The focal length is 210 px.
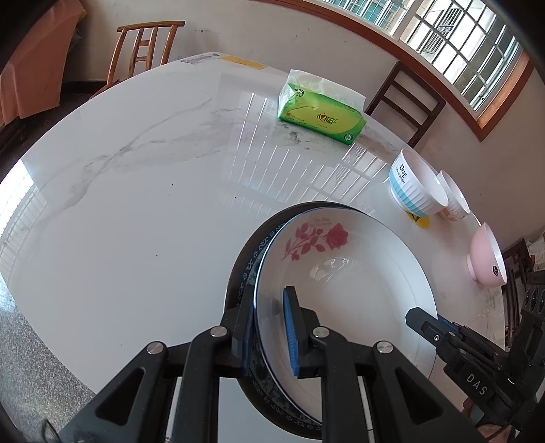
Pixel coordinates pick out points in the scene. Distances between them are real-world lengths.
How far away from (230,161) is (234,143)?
34mm

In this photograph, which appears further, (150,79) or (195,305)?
(150,79)

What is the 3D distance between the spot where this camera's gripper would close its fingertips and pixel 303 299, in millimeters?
32

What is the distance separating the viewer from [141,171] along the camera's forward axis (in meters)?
0.174

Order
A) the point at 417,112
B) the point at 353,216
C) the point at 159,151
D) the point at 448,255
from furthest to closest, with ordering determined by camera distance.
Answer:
the point at 417,112 → the point at 448,255 → the point at 159,151 → the point at 353,216

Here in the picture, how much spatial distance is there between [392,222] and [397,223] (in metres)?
0.013

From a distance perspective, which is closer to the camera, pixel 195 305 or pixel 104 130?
pixel 195 305

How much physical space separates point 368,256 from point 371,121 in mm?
473

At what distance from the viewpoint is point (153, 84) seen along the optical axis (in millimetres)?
264

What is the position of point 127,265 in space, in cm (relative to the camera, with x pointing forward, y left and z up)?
(13.2, 10.8, -2.3)

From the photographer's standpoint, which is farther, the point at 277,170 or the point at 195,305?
the point at 277,170

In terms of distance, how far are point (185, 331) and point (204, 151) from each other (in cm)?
18.1

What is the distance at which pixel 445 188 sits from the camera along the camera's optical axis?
0.963 feet

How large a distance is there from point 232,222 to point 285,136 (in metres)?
0.167

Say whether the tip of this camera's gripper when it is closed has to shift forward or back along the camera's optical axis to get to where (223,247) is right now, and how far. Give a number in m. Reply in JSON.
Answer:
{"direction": "forward", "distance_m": 0.035}

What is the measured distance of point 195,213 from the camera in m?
0.172

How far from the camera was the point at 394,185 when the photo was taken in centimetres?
26.5

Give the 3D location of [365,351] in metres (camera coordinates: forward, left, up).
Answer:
(0.066, -0.038, -0.045)

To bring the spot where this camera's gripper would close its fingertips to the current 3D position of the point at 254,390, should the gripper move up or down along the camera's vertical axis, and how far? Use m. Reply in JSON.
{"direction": "down", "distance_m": 0.045}

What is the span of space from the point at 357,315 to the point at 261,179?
160 millimetres

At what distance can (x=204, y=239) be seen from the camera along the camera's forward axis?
0.163 m

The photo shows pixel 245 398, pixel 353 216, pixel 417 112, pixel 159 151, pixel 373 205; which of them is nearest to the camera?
pixel 245 398

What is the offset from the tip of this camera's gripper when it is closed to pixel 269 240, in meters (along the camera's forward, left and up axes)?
(0.005, -0.001, 0.032)

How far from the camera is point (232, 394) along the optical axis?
11.3 cm

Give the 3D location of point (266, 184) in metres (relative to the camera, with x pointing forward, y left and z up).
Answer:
(0.212, 0.003, 0.053)

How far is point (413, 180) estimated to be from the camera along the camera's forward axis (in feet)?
0.749

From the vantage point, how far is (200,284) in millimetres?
145
